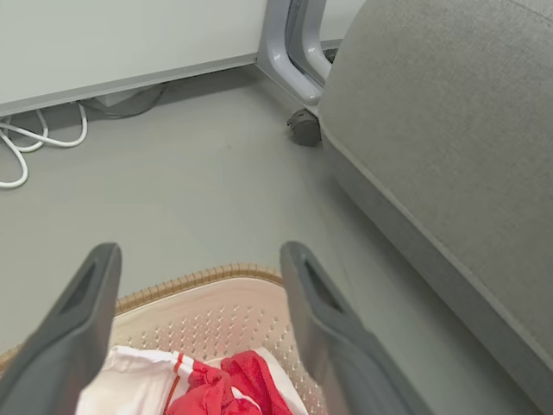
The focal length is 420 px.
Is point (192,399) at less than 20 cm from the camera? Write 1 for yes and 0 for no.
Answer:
0
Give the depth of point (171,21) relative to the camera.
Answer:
63.6 cm
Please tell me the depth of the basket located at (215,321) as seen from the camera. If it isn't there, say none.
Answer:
38.3 cm
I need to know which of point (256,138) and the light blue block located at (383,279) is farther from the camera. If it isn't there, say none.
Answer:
none
